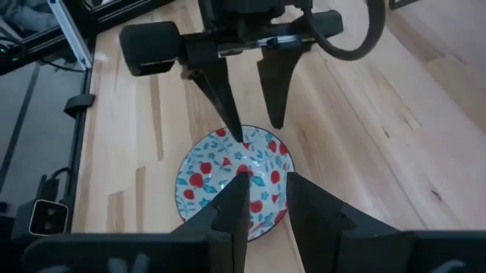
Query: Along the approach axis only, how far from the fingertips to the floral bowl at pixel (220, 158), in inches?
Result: 6.4 inches more.
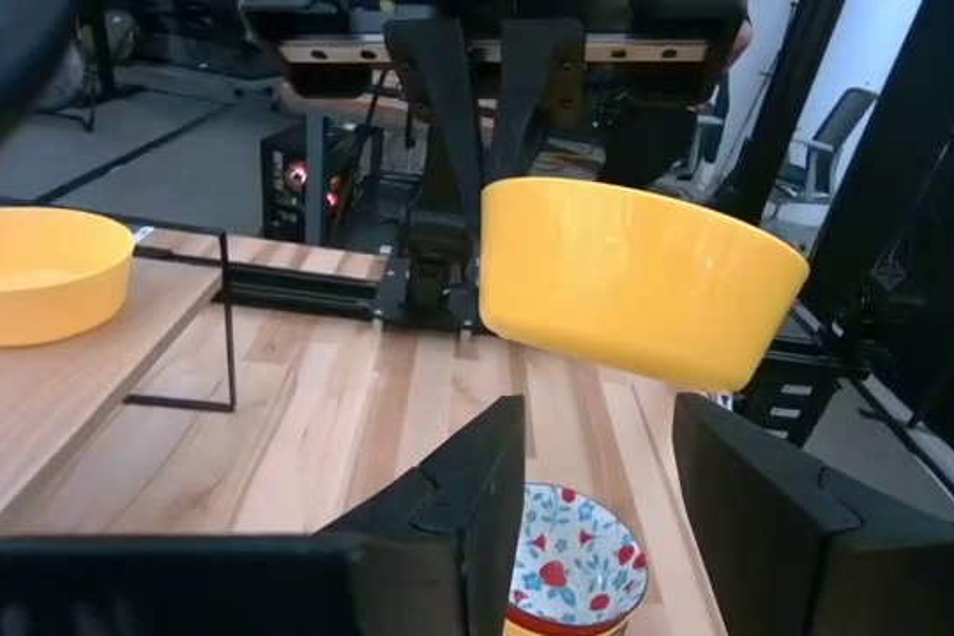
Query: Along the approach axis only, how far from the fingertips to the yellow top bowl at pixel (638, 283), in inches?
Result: 1.5 inches more.
